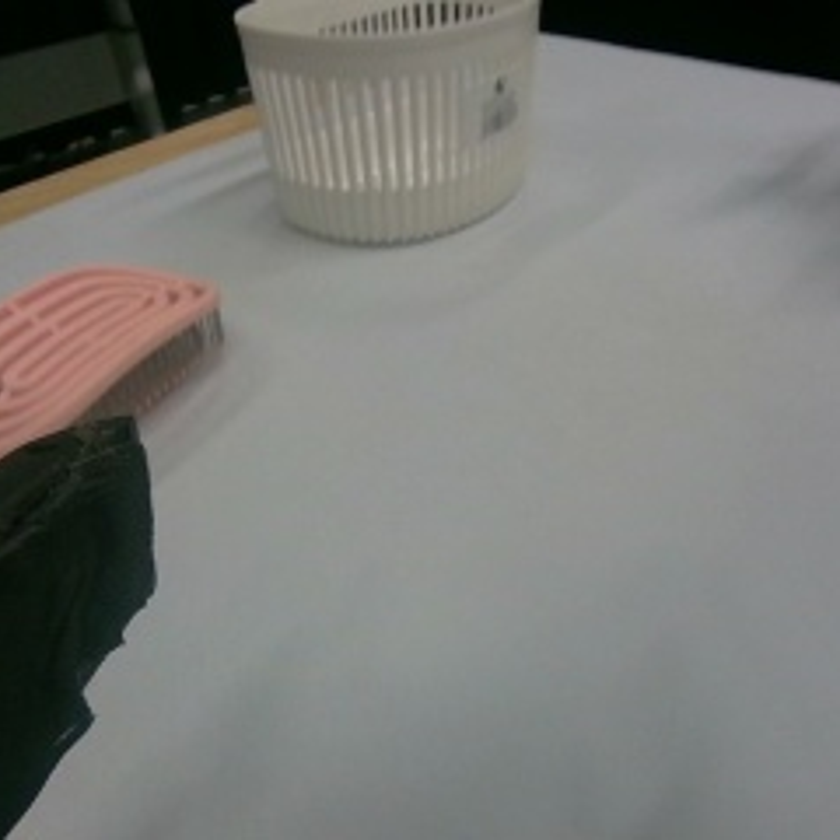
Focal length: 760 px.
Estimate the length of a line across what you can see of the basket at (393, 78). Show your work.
Real span ≈ 13.2 cm
Edge pixels: (264, 122), (526, 122)
Span in pixels = 526 − 264 = 262 px
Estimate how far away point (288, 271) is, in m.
0.373
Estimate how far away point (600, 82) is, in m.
0.578
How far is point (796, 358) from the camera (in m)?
0.308
